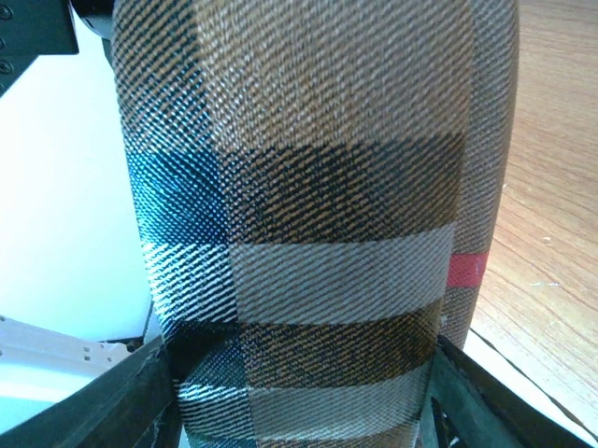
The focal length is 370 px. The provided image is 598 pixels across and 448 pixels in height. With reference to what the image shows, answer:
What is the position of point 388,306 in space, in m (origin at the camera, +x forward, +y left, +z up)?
(0.068, -0.017, -0.016)

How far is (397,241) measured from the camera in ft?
0.21

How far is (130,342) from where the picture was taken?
838 mm

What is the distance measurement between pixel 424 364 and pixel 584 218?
0.612ft

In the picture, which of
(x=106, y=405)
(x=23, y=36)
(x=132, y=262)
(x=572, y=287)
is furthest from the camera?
(x=132, y=262)

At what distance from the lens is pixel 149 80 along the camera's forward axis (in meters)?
0.06

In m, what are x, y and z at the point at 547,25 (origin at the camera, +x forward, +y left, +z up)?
(0.224, -0.154, 0.122)

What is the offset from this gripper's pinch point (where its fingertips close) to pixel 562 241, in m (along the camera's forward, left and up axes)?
(0.115, -0.152, 0.022)

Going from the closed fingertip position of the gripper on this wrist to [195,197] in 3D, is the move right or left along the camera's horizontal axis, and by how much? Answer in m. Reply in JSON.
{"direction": "left", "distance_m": 0.019}

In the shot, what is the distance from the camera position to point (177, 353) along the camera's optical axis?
0.07 m

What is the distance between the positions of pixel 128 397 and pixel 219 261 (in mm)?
27

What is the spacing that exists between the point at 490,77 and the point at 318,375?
6.2cm

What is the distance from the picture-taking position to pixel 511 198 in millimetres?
234

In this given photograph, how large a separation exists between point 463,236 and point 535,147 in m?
0.19

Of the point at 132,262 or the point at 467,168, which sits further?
the point at 132,262

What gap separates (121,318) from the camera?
790 mm

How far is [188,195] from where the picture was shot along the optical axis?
6.2 cm

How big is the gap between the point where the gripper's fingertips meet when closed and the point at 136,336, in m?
0.86

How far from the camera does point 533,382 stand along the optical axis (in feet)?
0.71

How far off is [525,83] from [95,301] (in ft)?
2.60

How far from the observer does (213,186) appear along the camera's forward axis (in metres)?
0.06

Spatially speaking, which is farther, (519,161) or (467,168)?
(519,161)

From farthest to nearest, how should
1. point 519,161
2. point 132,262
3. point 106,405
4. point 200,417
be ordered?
point 132,262 > point 519,161 > point 200,417 > point 106,405

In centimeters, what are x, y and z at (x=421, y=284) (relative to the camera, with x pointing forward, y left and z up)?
(6.8, -2.3, -1.2)

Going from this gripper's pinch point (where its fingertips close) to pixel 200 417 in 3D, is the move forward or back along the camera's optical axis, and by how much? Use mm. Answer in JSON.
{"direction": "back", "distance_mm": 17}

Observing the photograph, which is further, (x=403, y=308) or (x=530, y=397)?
(x=530, y=397)

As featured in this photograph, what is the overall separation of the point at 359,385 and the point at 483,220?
4.2 cm
